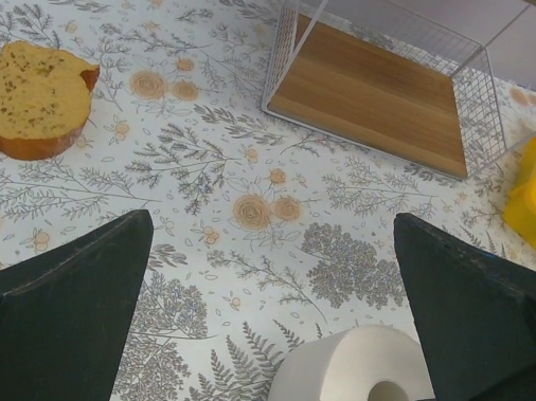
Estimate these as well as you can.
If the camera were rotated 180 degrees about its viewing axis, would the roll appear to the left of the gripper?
yes
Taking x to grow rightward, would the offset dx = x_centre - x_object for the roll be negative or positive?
negative
